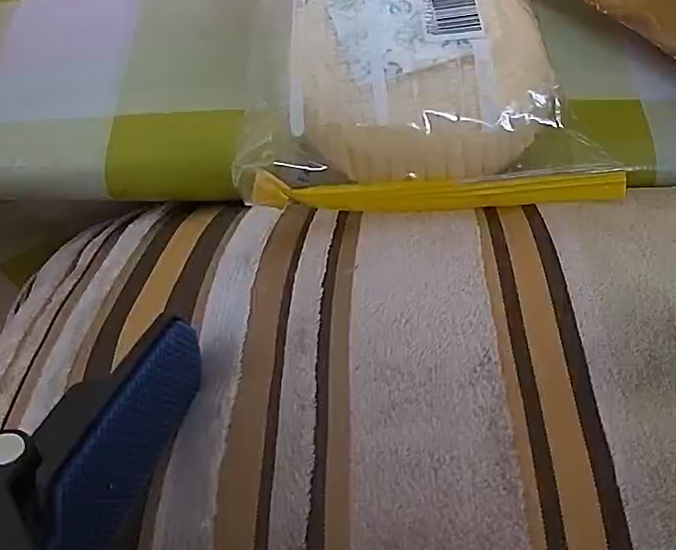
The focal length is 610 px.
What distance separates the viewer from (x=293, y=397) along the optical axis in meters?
0.111

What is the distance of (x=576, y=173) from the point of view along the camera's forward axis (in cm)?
14.1

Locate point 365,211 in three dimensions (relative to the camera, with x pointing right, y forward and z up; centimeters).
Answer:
(0.7, 14.5, 1.5)

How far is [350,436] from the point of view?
104mm

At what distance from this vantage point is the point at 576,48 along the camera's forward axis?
180mm

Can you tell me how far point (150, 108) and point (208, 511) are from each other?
13.1 cm

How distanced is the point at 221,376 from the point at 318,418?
2.2cm

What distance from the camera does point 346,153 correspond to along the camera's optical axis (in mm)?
141

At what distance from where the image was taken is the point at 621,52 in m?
0.178

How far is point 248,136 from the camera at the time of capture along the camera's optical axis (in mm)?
146

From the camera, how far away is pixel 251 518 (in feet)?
0.317

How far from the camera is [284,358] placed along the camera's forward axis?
11.8cm

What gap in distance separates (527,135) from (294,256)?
6.1 cm

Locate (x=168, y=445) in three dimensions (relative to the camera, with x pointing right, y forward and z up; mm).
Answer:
(-32, 109, -32)

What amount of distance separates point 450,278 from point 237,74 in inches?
4.11

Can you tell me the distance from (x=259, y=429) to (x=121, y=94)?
129mm

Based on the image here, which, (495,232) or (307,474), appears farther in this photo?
(495,232)

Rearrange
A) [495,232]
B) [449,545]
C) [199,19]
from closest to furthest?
[449,545] → [495,232] → [199,19]

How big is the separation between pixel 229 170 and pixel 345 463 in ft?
0.342

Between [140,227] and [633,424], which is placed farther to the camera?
[140,227]

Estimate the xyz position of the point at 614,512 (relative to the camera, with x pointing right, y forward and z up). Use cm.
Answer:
(4.1, 8.4, -3.9)

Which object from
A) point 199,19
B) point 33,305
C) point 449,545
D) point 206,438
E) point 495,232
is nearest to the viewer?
point 449,545
